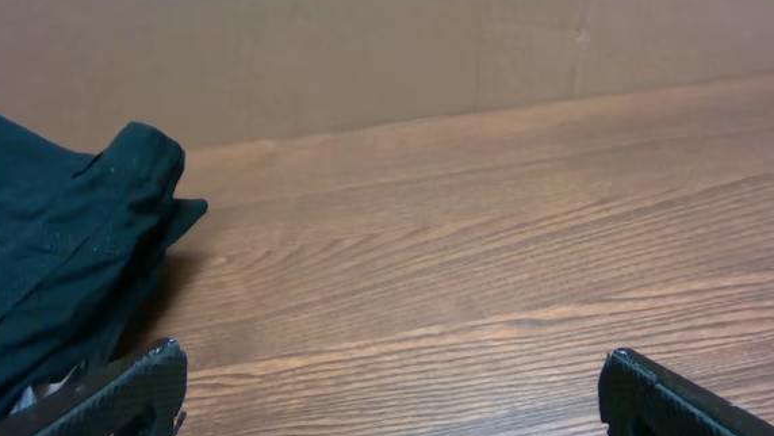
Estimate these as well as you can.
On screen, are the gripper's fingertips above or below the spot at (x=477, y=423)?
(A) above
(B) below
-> (A)
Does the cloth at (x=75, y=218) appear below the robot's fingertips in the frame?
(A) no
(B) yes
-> (A)
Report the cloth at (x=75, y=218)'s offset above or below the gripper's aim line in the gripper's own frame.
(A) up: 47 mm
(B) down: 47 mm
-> (B)
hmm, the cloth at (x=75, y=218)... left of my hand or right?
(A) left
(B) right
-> (A)
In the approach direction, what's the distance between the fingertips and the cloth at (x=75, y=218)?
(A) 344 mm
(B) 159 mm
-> (B)
